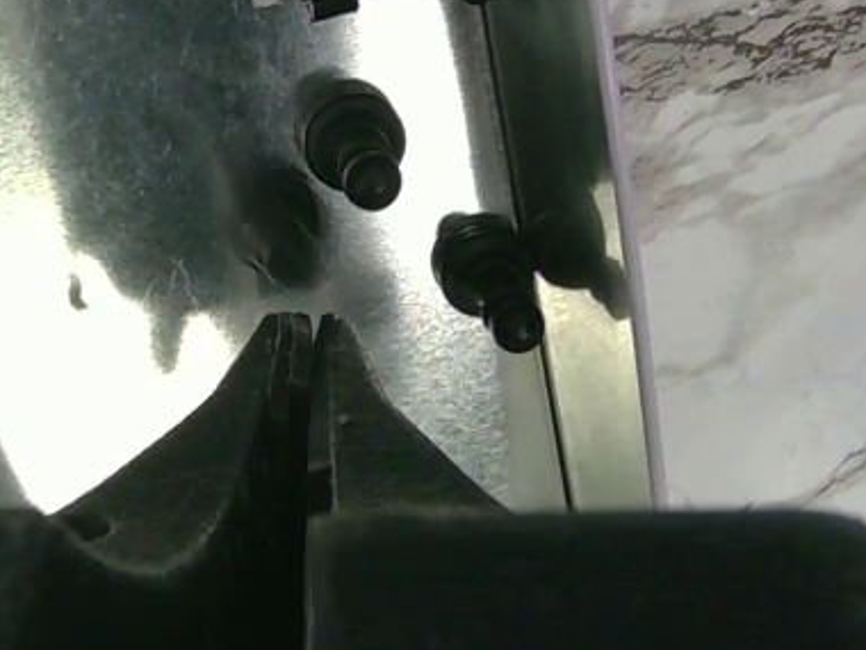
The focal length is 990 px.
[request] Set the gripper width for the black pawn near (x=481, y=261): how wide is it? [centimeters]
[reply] 1.4 centimeters
